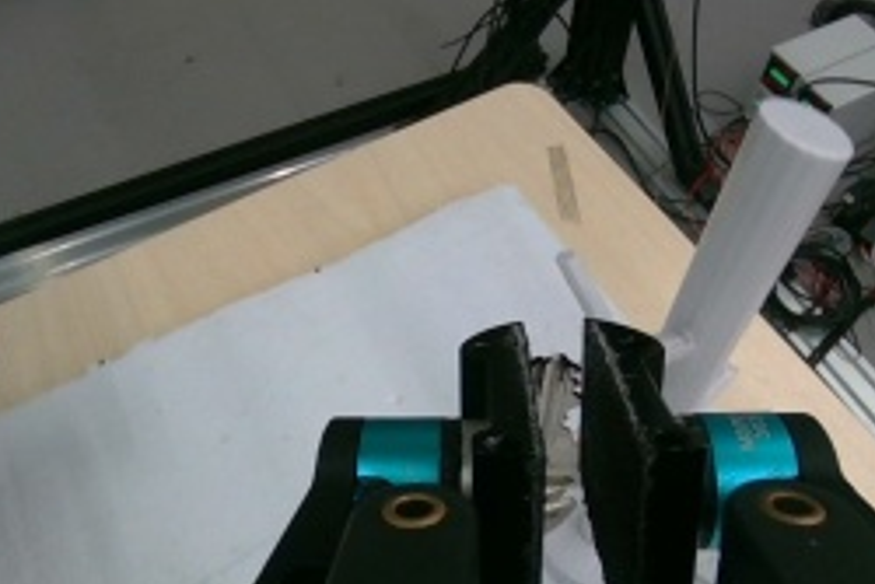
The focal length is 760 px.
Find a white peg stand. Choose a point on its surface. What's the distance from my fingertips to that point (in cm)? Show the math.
Where the fingertips would meet: pixel (535, 403), depth ≈ 11.2 cm
White peg stand: pixel (792, 159), depth ≈ 14.4 cm
Ahead = object depth − fingertip depth = 14.4 − 11.2 = 3.2 cm
Right of the fingertips ≈ 5.1 cm
Down from the fingertips ≈ -4.4 cm
Distance = √(ahead² + right² + down²) = √(3.2² + 5.1² + (-4.4)²) = 7.5 cm
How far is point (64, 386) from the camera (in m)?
0.410
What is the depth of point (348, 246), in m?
0.485
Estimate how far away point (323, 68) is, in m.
1.526
